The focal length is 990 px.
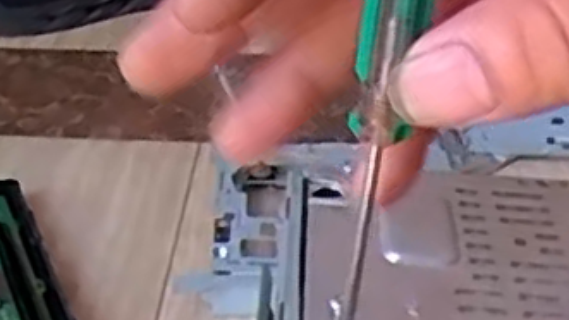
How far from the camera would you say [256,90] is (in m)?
0.219

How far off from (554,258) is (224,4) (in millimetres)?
160

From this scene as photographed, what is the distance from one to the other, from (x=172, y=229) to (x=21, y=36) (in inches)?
10.93

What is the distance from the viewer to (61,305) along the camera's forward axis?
19.40 inches

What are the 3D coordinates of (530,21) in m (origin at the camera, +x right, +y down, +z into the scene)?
(0.045, -0.026, 0.187)

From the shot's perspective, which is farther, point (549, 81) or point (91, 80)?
point (91, 80)

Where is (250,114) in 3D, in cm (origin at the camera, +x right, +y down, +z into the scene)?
(-0.8, -1.0, 21.9)

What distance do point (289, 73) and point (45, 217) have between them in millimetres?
371

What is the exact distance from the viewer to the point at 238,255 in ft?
1.668

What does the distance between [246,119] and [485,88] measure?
5.4cm

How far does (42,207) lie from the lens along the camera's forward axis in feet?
1.867

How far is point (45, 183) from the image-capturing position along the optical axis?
0.595 m

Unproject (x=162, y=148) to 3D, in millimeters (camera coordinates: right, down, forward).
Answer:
(-81, -7, 649)

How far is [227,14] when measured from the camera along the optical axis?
186mm

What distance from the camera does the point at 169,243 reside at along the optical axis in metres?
0.562

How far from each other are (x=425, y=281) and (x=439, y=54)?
107mm

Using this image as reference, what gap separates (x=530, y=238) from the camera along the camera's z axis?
1.020ft

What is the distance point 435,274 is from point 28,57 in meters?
0.539

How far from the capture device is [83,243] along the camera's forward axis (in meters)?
0.551
